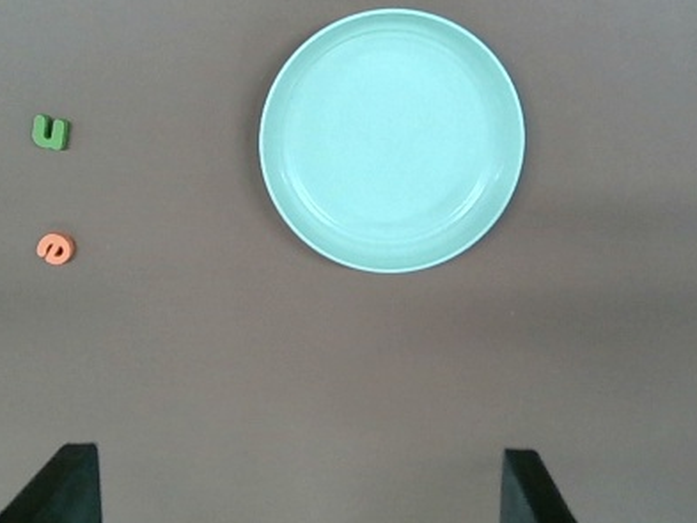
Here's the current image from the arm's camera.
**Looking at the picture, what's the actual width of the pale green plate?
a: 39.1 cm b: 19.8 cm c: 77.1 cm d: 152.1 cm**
b

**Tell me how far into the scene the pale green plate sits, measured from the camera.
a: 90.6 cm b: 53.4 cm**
b

